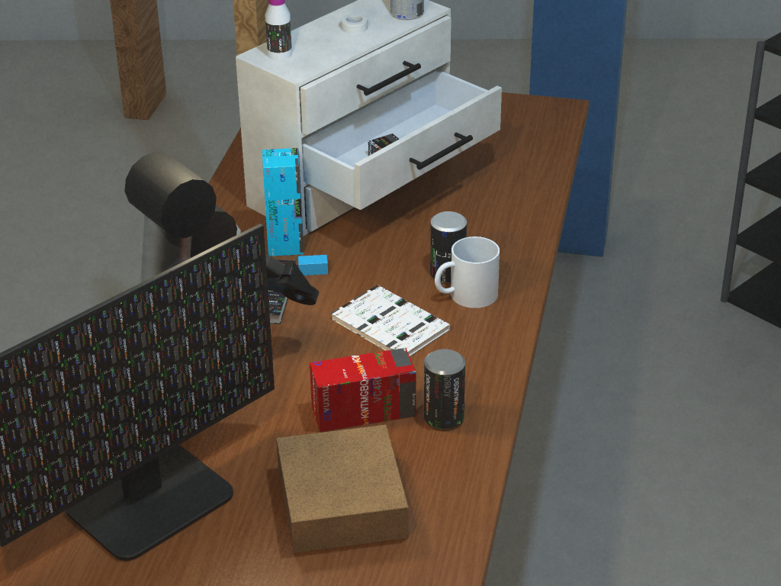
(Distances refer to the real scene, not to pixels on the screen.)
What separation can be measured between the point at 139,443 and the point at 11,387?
28.1 cm

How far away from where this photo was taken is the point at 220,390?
7.874 ft

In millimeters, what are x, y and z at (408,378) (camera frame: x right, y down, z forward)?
(29, 138, 2512)

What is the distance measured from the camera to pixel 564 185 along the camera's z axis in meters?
3.150

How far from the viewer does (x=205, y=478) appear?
2.429 meters

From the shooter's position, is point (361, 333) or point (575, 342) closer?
point (361, 333)

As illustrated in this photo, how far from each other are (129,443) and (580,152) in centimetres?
234.7

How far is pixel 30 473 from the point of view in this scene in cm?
218.5

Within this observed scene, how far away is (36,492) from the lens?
2.210 meters

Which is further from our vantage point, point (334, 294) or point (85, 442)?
point (334, 294)

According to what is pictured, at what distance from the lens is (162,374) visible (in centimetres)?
229.1

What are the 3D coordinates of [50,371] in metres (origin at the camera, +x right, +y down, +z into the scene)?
(-0.467, 0.109, 2.131)

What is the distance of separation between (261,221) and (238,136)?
345mm

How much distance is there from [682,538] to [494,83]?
227.2 centimetres

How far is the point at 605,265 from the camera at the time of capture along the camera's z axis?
4.522m

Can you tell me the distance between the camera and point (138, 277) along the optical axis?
14.751 feet

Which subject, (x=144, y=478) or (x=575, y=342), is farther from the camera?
(x=575, y=342)
